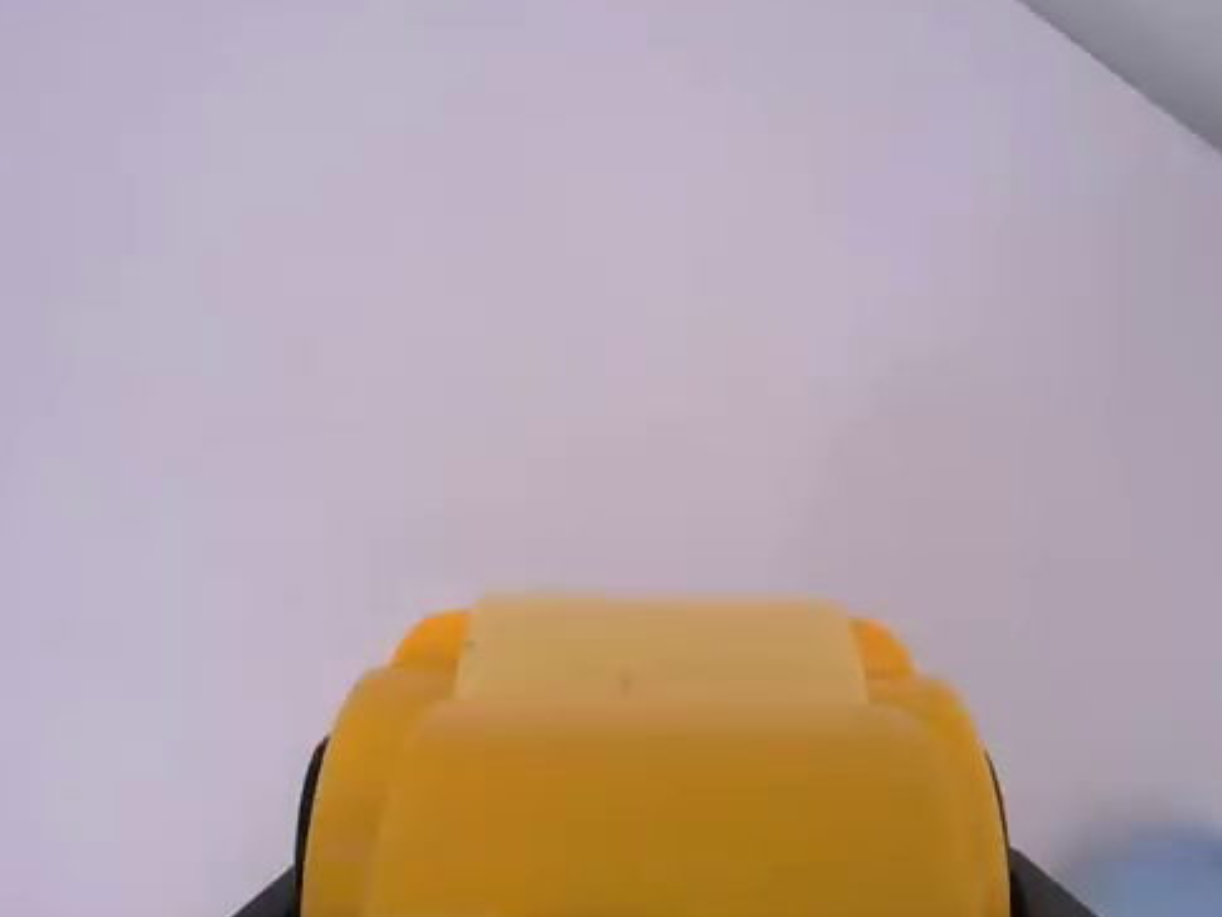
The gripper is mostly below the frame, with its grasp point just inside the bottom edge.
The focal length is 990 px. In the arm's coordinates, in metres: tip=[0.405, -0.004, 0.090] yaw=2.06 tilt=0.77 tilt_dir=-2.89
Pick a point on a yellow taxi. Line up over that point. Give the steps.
Yellow taxi: pixel (662, 865)
Spot straight below the gripper: (656, 912)
Offset right in the picture ≈ -0.006 m
Offset up in the picture ≈ 0.006 m
Picture right, in the arm's axes = (cos(yaw), sin(yaw)) = (cos(2.06), sin(2.06)) = (-0.470, 0.883)
Picture up, in the arm's axes = (-sin(yaw), cos(yaw)) = (-0.883, -0.470)
Move = offset right × picture right + offset up × picture up = -0.006 × (-0.470, 0.883) + 0.006 × (-0.883, -0.470) = (-0.002, -0.008) m
New position = tip + move = (0.405, -0.004) + (-0.002, -0.008) = (0.403, -0.012) m
Distance to move = √((-0.002)² + (-0.008)²) = 0.008 m
Already lined up (within 0.02 m)? 0.008 < 0.02, so yes
